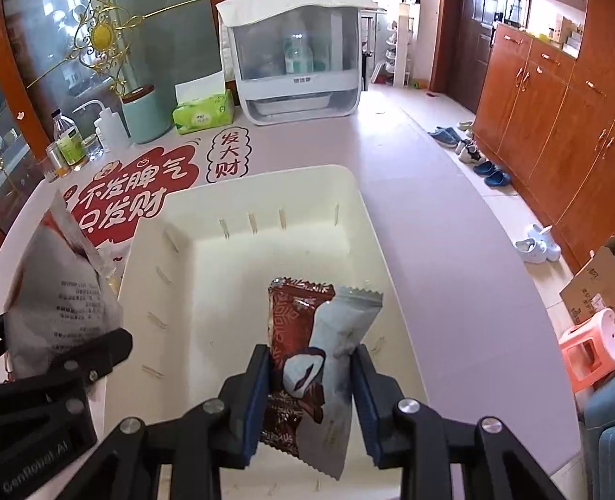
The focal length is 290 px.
Between the point at (314, 210) and the point at (235, 371), the more distant from the lens is the point at (314, 210).
The z-distance from the camera to the white bin seen at (263, 187) is 0.313 m.
Depth-wise, of the point at (129, 260) and the point at (472, 106), the nearer is the point at (129, 260).
